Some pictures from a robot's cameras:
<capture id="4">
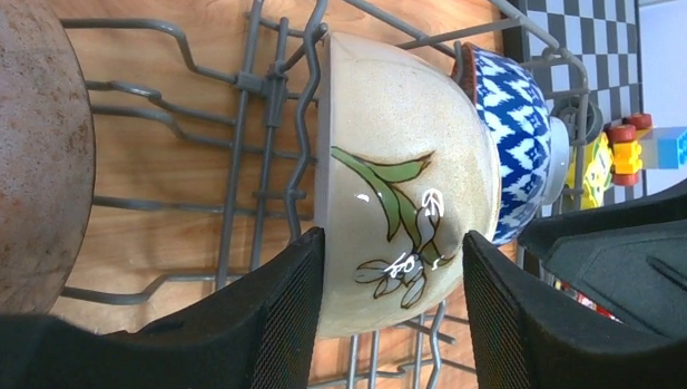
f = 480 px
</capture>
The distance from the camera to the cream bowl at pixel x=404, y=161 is 14.4 cm.
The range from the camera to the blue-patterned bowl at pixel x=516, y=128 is 20.2 cm.
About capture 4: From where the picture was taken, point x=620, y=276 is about 15.7 cm away.
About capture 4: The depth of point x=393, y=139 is 14.4 cm.
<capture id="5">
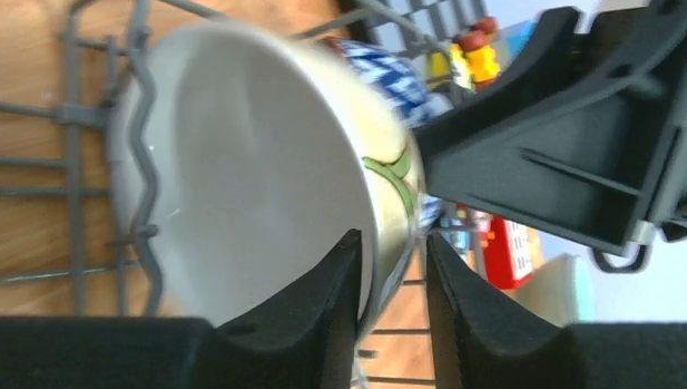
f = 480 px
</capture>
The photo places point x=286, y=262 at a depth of 17.9 cm.
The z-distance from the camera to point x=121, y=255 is 20.2 cm.
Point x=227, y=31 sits 15.2 cm from the camera.
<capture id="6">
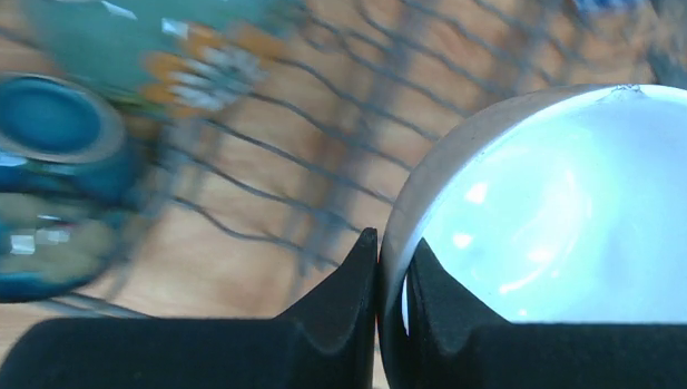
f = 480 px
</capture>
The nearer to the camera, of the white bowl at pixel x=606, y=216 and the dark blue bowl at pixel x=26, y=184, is the white bowl.
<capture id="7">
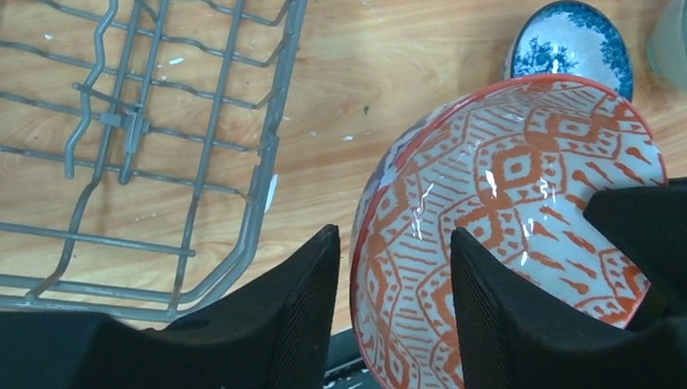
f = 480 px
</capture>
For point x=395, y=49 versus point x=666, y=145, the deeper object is point x=666, y=145.
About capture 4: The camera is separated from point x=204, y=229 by 21.6 cm.
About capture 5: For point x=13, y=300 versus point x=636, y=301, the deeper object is point x=636, y=301.
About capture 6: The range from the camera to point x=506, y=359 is 3.2 cm.
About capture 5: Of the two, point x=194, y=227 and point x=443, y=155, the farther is point x=194, y=227.
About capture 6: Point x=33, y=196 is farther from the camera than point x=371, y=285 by 12.5 cm.
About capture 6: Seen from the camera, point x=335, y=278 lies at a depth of 10.2 cm.
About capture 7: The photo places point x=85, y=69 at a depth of 30.6 cm.
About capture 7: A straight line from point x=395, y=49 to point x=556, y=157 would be 21.4 cm long.
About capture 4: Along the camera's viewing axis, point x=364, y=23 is 27.4 cm out.
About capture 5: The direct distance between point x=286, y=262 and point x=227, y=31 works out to 8.1 cm.
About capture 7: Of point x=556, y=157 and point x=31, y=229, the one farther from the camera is point x=31, y=229.
